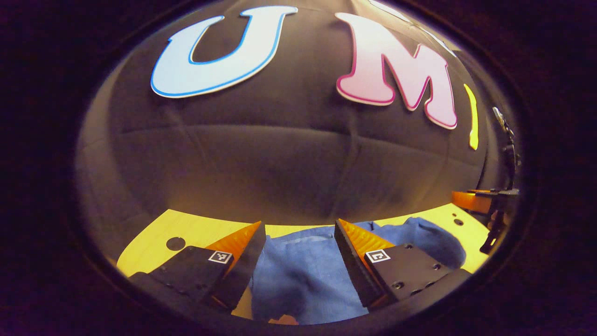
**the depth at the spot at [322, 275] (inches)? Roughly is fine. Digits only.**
8

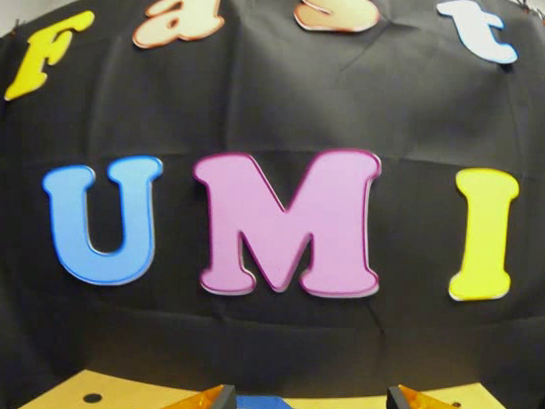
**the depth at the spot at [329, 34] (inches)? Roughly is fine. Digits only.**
23

